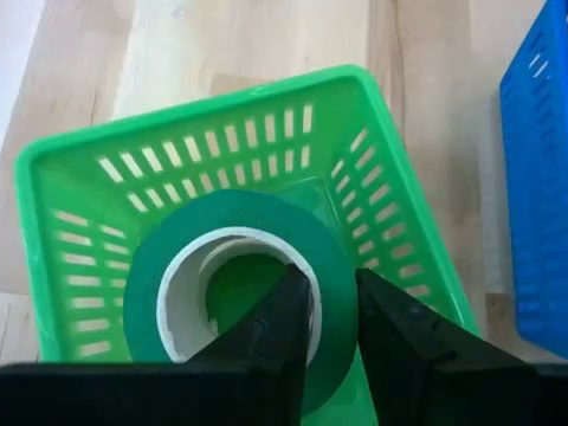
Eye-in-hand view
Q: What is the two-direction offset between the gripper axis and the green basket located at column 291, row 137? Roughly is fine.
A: left by 1 cm, up by 3 cm
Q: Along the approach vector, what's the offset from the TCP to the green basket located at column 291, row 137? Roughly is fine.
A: ~4 cm
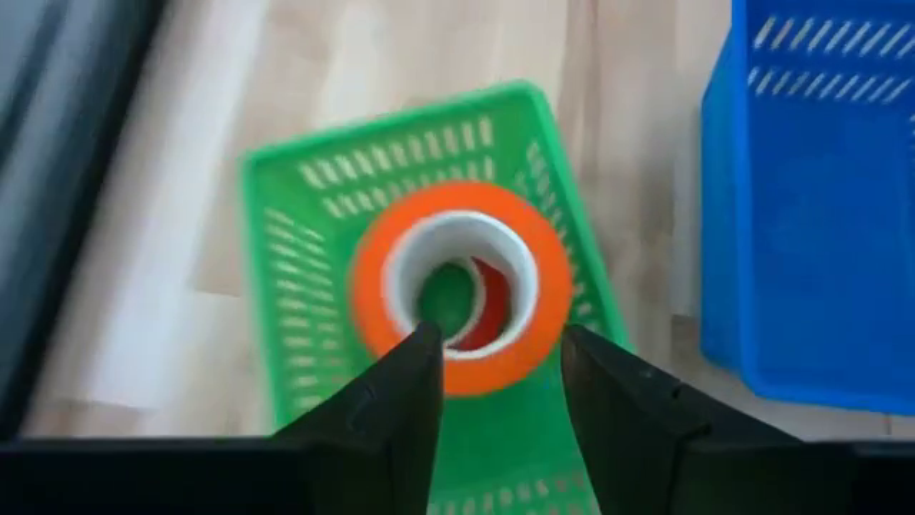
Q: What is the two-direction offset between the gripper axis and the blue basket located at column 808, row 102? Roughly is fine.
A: right by 15 cm, up by 5 cm
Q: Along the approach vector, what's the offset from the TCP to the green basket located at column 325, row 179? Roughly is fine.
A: ~8 cm
